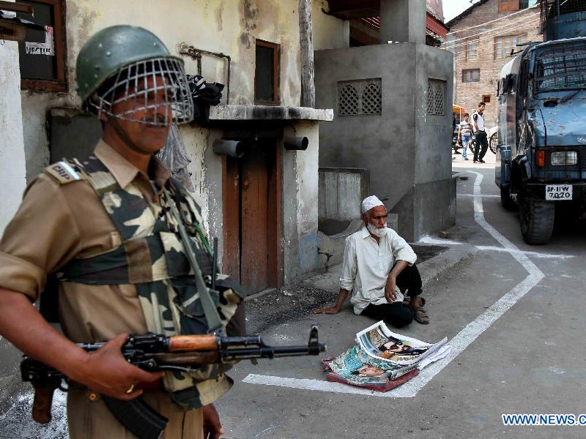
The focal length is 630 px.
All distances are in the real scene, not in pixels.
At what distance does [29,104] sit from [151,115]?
3.01m

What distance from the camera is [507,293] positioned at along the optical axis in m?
6.66

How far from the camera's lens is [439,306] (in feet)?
20.5

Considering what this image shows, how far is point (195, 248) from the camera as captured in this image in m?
1.74

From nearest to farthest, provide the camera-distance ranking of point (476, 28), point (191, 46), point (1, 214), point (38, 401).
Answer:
point (38, 401)
point (1, 214)
point (191, 46)
point (476, 28)

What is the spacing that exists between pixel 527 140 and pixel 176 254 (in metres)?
7.74

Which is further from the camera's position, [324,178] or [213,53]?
[324,178]

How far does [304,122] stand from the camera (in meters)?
7.15

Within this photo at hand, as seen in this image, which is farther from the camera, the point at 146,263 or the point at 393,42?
the point at 393,42

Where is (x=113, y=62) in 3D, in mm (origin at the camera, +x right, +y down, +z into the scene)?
(-449, -392, 1572)

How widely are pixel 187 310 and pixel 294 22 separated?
6.17 metres

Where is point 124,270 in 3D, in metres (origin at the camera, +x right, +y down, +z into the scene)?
(-0.42, 0.13, 1.56)

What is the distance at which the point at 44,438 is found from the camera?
356 cm

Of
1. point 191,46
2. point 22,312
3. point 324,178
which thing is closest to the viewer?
point 22,312

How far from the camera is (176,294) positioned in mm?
1656

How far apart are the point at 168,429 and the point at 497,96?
38.9 ft

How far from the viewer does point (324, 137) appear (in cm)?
966

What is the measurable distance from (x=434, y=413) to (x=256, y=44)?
4424 mm

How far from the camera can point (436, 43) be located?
13.9m

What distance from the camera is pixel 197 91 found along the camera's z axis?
528 cm

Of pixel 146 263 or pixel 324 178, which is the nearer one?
pixel 146 263

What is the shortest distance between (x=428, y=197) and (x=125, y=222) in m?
8.33

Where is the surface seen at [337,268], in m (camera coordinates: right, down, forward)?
(0.54, 0.60, 7.72)
